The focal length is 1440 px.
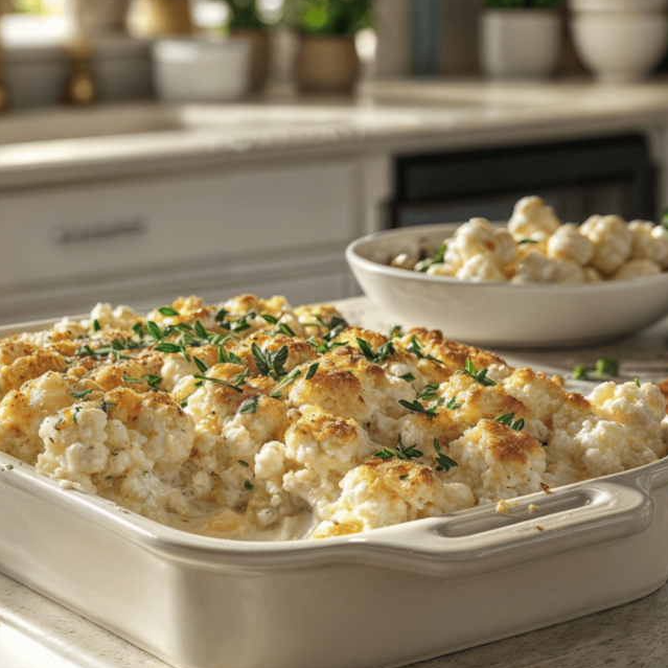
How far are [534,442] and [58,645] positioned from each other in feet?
0.89

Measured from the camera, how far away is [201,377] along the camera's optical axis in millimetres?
831

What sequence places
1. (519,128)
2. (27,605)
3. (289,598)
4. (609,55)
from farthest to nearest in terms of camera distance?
1. (609,55)
2. (519,128)
3. (27,605)
4. (289,598)

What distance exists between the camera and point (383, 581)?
0.69 m

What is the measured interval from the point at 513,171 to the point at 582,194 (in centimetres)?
21

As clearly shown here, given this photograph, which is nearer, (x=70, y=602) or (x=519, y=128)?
(x=70, y=602)

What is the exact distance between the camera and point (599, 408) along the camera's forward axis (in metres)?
0.82

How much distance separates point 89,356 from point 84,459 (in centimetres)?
18

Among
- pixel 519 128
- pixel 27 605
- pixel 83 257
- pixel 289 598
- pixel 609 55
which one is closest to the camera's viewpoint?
pixel 289 598

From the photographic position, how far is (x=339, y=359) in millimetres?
855

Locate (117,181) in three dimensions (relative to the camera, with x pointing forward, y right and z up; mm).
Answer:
(2443, -367, 259)

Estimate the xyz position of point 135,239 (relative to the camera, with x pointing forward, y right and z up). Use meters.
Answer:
(2.47, -0.34, 0.16)

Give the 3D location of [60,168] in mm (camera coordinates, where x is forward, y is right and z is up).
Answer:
(2353, -448, 270)

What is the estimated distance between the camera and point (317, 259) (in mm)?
2683

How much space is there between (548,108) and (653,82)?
0.67 meters

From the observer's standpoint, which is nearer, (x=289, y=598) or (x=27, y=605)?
(x=289, y=598)

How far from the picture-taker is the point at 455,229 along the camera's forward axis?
1387mm

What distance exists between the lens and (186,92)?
10.5 feet

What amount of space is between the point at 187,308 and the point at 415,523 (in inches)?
15.8

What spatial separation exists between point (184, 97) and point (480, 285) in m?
2.09

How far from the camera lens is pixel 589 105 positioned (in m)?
3.03

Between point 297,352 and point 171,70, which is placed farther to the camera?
point 171,70

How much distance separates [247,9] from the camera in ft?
10.9
